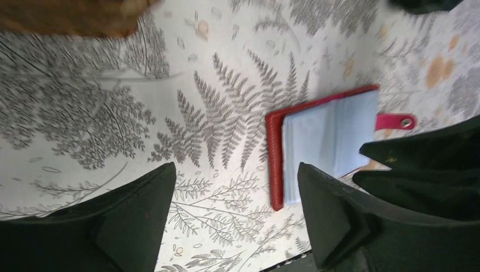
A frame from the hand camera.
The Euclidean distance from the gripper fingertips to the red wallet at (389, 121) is 254mm.
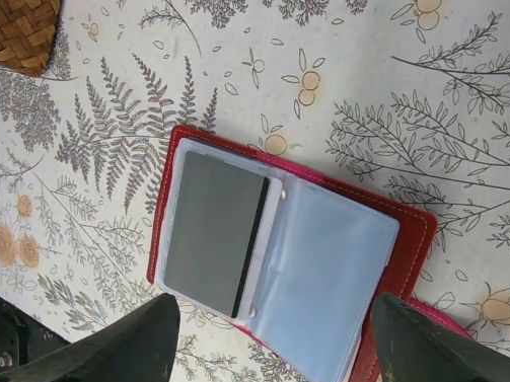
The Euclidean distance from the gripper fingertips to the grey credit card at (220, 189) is 107mm.
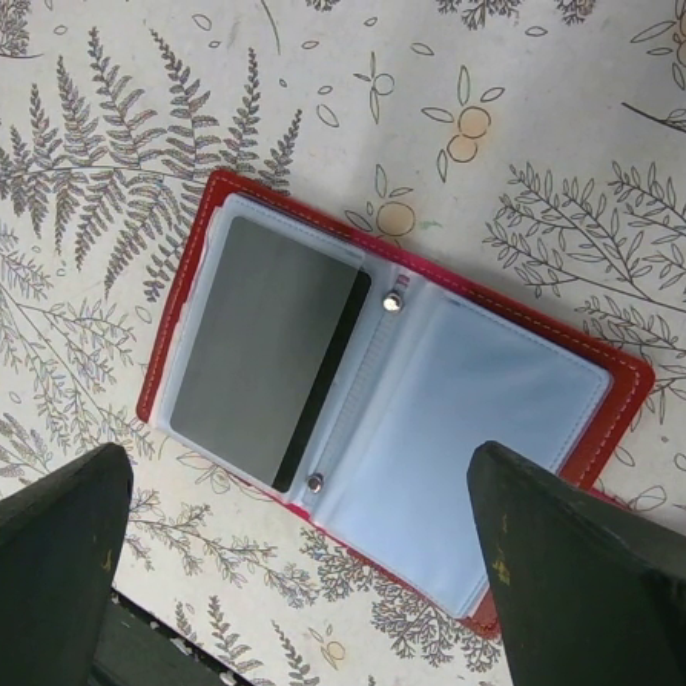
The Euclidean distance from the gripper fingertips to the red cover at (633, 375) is 103mm.
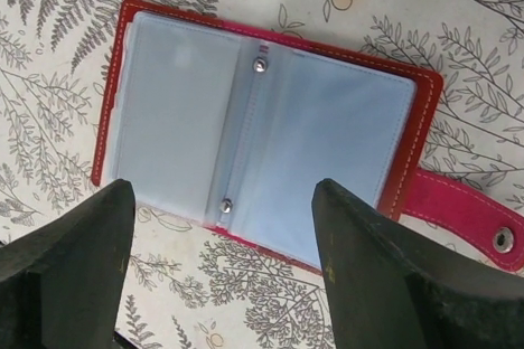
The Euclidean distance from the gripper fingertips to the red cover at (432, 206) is 107mm.
